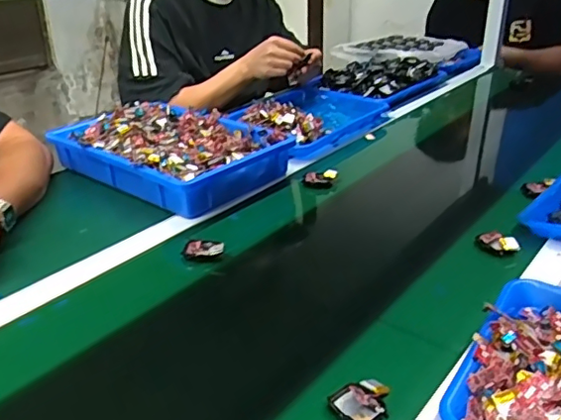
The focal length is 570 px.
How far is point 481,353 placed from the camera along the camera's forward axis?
1.642 feet

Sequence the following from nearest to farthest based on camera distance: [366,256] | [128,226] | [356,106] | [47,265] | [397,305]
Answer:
1. [397,305]
2. [47,265]
3. [128,226]
4. [356,106]
5. [366,256]

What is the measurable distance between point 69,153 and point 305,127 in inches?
16.34

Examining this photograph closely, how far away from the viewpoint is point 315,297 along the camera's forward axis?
95.47 inches

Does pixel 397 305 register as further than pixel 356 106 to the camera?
No

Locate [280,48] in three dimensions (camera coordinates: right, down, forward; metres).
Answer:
(0.001, -0.333, 1.165)

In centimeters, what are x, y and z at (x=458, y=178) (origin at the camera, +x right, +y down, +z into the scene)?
(53.4, -9.4, 170.2)

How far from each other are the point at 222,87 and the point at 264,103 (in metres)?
0.186

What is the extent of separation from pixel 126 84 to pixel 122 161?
45.2 centimetres

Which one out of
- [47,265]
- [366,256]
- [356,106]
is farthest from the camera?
[366,256]

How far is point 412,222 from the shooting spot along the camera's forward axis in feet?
6.544

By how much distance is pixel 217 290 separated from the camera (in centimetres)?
233.9

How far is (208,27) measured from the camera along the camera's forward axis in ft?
4.337

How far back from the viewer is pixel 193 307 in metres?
2.271

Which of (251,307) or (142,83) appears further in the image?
(251,307)

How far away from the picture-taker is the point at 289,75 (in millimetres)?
1190

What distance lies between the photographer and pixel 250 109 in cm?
109.5

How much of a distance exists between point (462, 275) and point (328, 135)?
495 millimetres

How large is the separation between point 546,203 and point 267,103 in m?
0.524

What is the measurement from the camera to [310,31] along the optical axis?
2.274m

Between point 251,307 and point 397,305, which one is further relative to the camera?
point 251,307

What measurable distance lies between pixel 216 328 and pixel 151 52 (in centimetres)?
135.8

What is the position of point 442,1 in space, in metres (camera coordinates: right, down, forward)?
(0.550, -0.709, 1.928)
